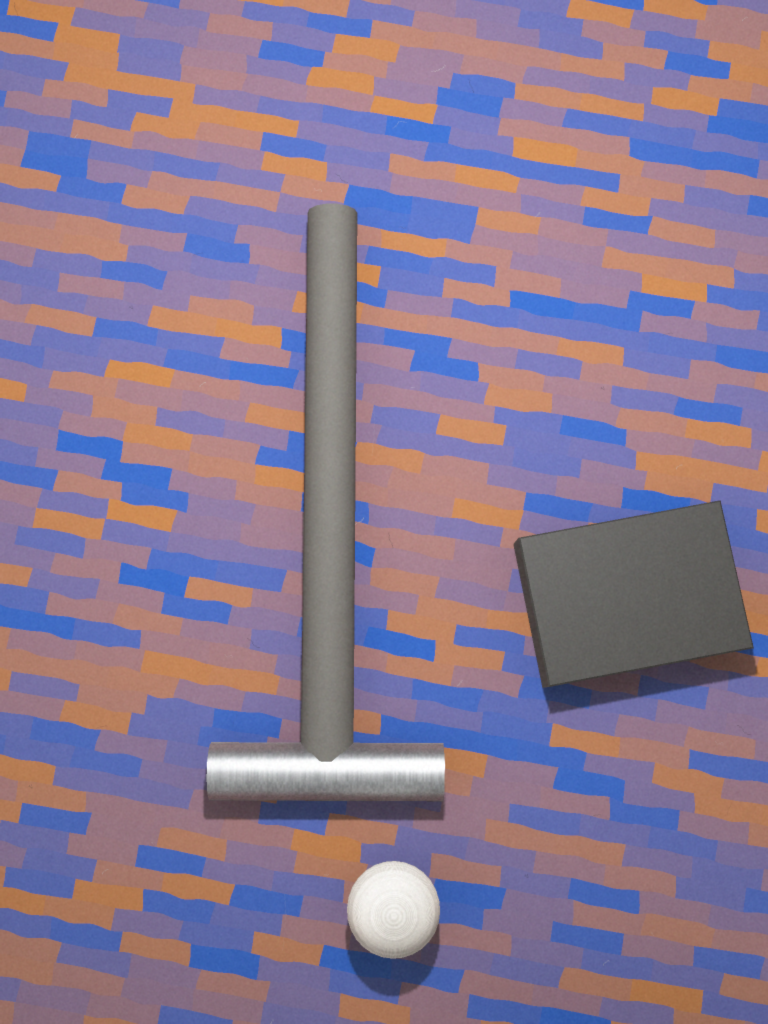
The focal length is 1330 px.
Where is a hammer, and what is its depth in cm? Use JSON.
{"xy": [328, 575], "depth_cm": 62.7}
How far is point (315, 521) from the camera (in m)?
0.63
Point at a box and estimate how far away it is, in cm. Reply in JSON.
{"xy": [632, 594], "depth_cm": 62.5}
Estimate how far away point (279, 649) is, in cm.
64.8
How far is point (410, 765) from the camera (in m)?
0.61
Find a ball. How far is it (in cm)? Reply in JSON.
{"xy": [393, 909], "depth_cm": 58.9}
